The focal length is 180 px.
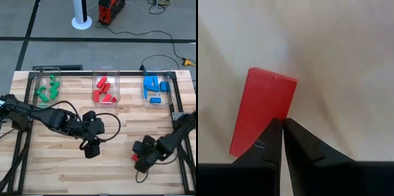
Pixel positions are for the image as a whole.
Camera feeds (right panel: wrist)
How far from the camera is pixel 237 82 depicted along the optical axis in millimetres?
114

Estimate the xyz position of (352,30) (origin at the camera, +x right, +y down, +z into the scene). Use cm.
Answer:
(3.2, -3.9, 10.7)

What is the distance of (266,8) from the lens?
10.5 cm

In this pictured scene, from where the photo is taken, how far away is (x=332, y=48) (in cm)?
10.9

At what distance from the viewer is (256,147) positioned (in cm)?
6.7

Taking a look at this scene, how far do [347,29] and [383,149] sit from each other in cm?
7.8

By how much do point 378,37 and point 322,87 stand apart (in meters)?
0.042

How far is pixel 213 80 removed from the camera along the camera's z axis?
0.114 m

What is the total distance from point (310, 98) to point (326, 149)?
0.050m

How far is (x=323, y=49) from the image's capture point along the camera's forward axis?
11.0cm

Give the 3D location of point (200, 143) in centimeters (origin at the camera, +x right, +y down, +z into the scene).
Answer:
(-7.1, 3.4, 12.3)

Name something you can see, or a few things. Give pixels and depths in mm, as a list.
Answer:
- small red rectangular block [264, 109]: 104 mm

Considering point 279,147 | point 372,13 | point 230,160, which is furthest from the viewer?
point 230,160

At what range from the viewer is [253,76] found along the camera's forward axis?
0.328 ft

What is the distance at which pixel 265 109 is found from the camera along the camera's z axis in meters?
0.104

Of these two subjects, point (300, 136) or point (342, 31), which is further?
point (342, 31)

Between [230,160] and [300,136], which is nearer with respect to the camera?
[300,136]

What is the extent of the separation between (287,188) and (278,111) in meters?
0.063
